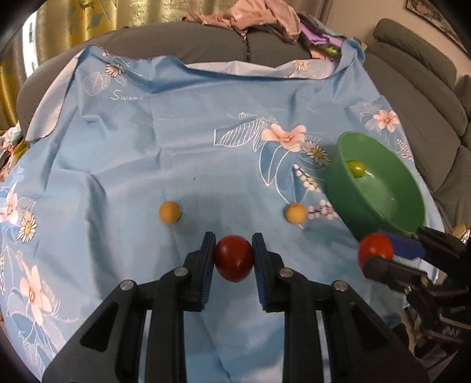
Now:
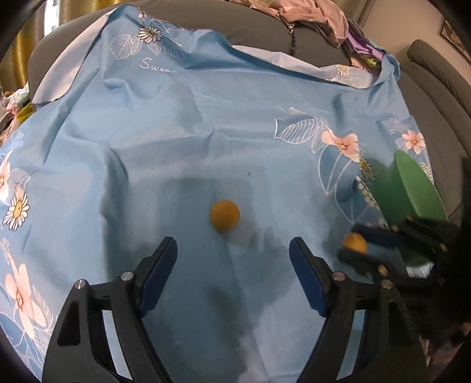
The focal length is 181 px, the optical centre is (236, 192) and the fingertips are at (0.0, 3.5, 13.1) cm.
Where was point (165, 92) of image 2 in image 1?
[128, 122]
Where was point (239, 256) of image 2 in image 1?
[182, 242]
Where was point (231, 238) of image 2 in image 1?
[176, 229]
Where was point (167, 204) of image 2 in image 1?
[133, 209]
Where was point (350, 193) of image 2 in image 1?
[291, 181]
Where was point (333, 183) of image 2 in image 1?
[273, 175]
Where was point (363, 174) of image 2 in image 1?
[315, 161]
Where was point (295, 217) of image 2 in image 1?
[234, 210]
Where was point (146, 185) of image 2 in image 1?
[118, 198]
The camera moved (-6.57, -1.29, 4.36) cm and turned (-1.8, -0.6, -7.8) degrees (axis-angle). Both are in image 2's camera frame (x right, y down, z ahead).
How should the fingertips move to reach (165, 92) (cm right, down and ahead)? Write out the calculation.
Same point in image 1: (128, 122)
Lens distortion: too large to triangulate
Estimated depth ≈ 20.1 cm
Right of the camera ≈ -9.4 cm
Down from the camera ≈ -13.3 cm
From the fingertips = (right, down, depth) − fingertips = (-9.4, -13.3, 20.1) − (0.0, 3.5, 13.1) = (-9.4, -16.8, 7.0) cm
If I closed now, would that point be between the fingertips? no
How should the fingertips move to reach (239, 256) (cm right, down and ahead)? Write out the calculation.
Same point in image 1: (182, 242)
Lens distortion: small
Without the rotation = (182, 242) rotated by (1.8, 0.6, 7.8) degrees = (179, 228)
Shift in x = 179 − 239 = -60 px
Pixels from centre = 179 − 236 = -57 px
Depth = (focal length × move right − pixels from centre × move ahead) / shift = (181 × (-6.57) − (-57) × 4.36) / (-60) = (-1189.17 − (-248.52)) / (-60) = -940.65 / (-60) = 15.7 cm
Right of the camera ≈ 0.3 cm
Down from the camera ≈ 5.8 cm
From the fingertips = (right, down, depth) − fingertips = (0.3, 5.8, 15.7) − (0.0, 3.5, 13.1) = (0.3, 2.3, 2.6) cm
If I closed now, would that point be between the fingertips? no
